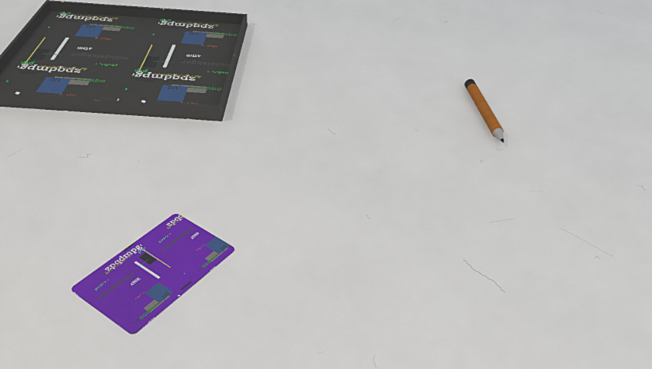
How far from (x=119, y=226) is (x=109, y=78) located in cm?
18.3

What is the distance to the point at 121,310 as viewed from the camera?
375 millimetres

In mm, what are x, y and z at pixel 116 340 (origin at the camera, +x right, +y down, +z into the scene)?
(-115, 86, 360)

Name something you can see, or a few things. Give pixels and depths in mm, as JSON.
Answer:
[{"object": "pen", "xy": [484, 109], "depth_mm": 548}, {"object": "card", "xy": [152, 272], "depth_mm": 398}]

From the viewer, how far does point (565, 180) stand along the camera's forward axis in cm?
49.5

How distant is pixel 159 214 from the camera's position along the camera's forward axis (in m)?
0.439

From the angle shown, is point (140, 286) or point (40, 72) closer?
point (140, 286)

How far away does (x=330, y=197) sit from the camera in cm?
46.2

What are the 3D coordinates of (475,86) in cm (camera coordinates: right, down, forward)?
(13.1, -8.6, 57.4)

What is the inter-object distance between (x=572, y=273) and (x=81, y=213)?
0.323 m

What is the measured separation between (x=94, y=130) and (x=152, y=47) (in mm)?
131

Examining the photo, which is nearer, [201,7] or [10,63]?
[10,63]

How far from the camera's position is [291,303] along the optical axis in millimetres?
387

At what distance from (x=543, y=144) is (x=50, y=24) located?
0.466 metres

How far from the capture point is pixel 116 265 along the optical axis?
1.314 feet

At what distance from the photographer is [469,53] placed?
640 mm

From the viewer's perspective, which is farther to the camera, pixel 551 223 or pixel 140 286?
pixel 551 223

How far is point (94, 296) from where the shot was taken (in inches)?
15.01
